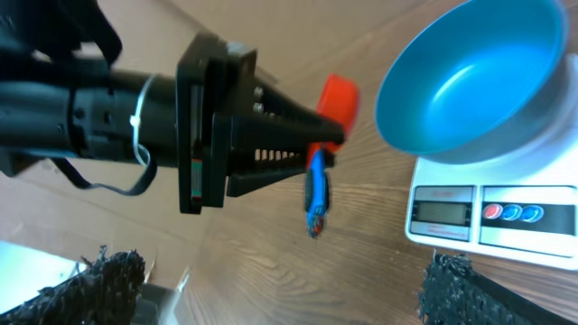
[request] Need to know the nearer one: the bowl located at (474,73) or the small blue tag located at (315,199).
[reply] the small blue tag
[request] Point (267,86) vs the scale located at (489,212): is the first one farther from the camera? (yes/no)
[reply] no
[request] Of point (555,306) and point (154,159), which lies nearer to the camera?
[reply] point (154,159)
